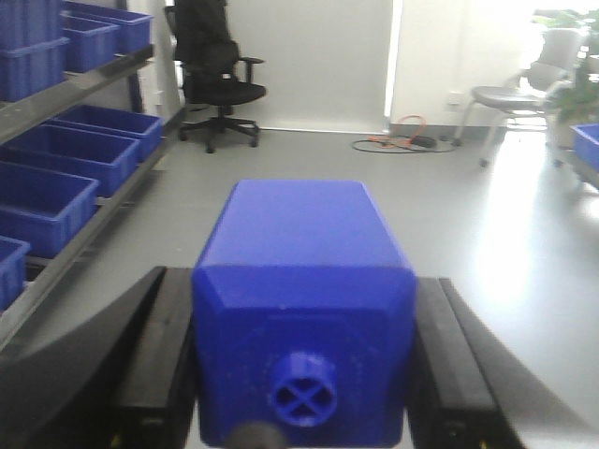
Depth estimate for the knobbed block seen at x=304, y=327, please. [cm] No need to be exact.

8 cm.

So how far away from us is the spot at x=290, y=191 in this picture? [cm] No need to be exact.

13 cm.

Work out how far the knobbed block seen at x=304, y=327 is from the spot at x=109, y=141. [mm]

2323 mm.

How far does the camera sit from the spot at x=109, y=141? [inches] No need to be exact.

87 in.

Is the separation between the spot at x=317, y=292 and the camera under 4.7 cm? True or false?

False.

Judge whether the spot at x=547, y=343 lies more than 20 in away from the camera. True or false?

True.

